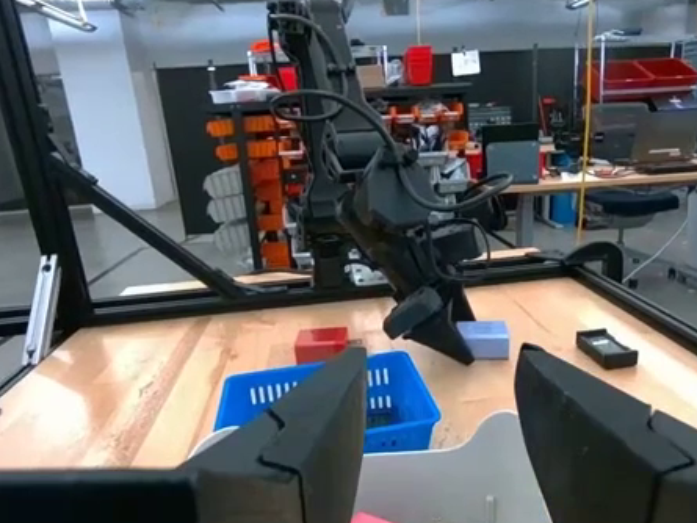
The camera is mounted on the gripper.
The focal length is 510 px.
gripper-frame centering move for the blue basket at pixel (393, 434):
Left 0.9 centimetres, down 15.3 centimetres
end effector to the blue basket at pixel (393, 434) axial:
17.6 centimetres
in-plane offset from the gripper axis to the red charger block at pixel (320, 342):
Left 8.5 centimetres, down 19.2 centimetres
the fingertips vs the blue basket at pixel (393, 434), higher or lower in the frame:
Higher
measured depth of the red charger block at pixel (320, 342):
53.1 centimetres
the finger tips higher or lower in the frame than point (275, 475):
Higher
